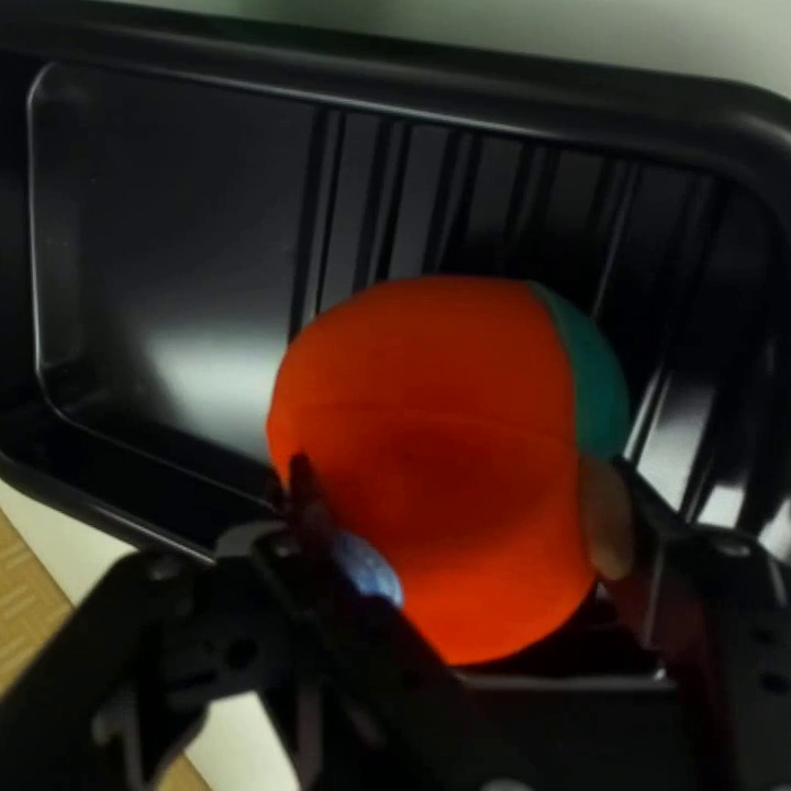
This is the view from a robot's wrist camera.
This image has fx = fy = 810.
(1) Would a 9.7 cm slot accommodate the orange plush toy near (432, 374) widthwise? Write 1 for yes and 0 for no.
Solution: 1
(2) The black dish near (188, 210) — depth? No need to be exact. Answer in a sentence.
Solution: In camera coordinates, the black dish near (188, 210) has a depth of 23 cm.
